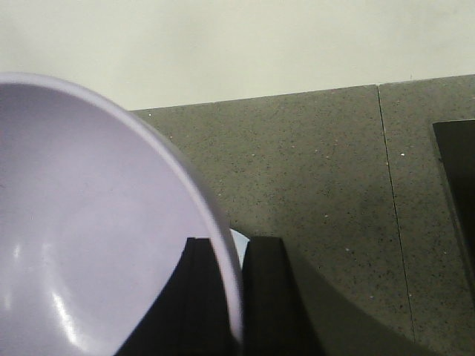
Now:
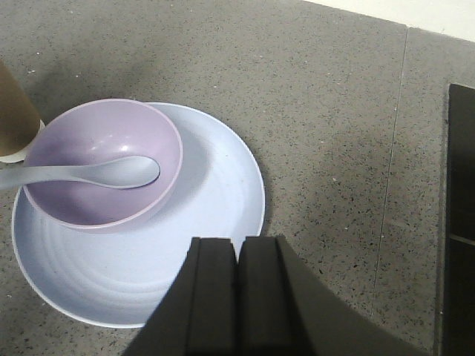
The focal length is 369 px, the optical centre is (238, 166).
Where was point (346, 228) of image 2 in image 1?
[372, 296]
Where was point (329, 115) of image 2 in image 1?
[326, 188]
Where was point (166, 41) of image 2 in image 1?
hidden
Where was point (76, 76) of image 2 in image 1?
hidden
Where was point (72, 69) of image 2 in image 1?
hidden
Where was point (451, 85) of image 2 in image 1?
[434, 125]
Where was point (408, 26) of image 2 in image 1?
[377, 84]
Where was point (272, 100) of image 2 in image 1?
[271, 191]
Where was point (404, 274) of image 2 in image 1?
[444, 329]
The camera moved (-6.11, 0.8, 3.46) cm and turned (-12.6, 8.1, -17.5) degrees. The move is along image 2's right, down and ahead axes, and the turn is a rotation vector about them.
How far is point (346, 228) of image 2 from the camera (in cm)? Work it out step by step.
Match in image 1: (372, 296)
Lens distortion: small
Without the rotation = (372, 296) rotated by (12.6, -8.1, 17.5) degrees = (281, 232)
Parallax in x = 281 - 346 = -65 px
Pixels from centre = 281 - 238 = 43 px
Depth = (focal length * move right - pixels from centre * move ahead) / parallax = (369 * (-6.11) - 43 * 3.46) / (-65) = (-2254.59 - 148.78) / (-65) = -2403.37 / (-65) = 37.0 cm
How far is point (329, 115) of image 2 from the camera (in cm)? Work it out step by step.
Match in image 1: (326, 188)
Lens distortion: small
Without the rotation = (326, 188) rotated by (12.6, -8.1, 17.5) degrees = (275, 125)
Parallax in x = 275 - 329 = -54 px
Pixels from centre = 275 - 238 = 37 px
Depth = (focal length * move right - pixels from centre * move ahead) / parallax = (369 * (-6.11) - 37 * 3.46) / (-54) = (-2254.59 - 128.02) / (-54) = -2382.61 / (-54) = 44.1 cm
